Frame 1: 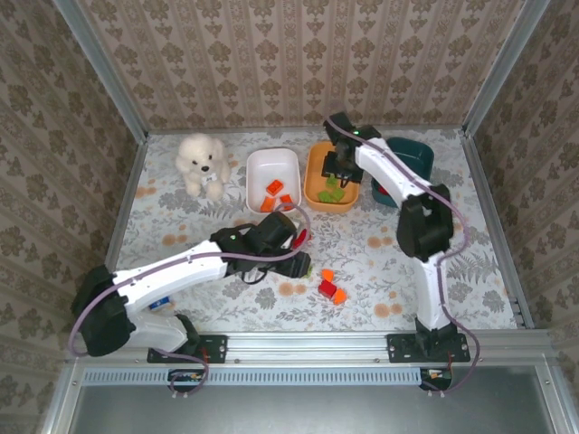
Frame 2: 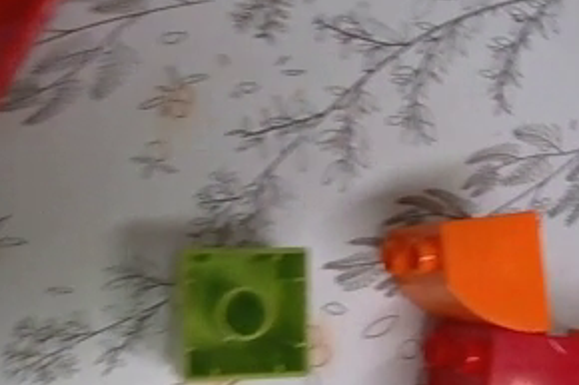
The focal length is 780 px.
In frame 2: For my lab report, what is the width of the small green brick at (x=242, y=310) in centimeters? Around 3.2 cm
